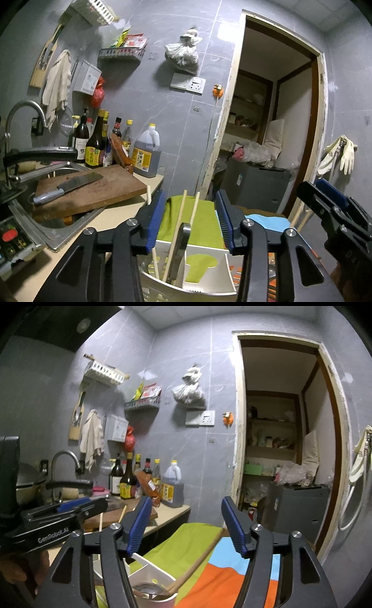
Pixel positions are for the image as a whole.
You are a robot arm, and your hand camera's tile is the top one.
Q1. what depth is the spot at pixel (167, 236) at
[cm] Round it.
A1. About 32cm.

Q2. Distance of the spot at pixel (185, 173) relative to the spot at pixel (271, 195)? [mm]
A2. About 909mm.

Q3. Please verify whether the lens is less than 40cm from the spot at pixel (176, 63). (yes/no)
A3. No.

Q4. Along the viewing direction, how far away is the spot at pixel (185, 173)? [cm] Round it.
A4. About 78cm.

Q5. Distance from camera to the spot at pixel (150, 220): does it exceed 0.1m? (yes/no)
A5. No.

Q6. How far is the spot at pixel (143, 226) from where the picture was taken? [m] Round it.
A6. About 0.08m.

